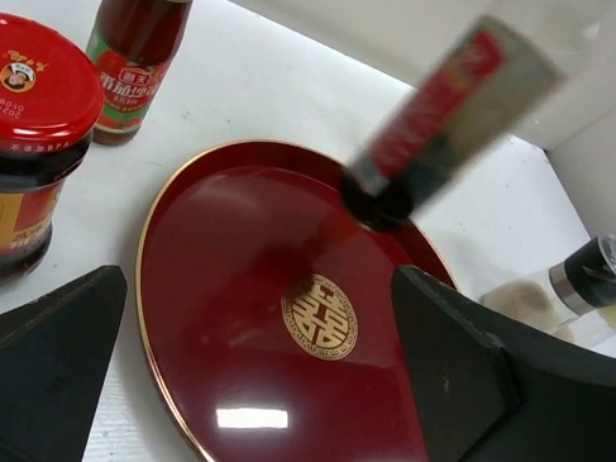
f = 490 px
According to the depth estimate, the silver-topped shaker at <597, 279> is 43.3 cm from the camera.
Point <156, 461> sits 26.1 cm from the camera.
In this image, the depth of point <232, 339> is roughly 32.4 cm.
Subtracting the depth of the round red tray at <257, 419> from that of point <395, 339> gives 10.9 cm.
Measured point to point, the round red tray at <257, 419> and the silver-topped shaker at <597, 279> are 31.4 cm apart.
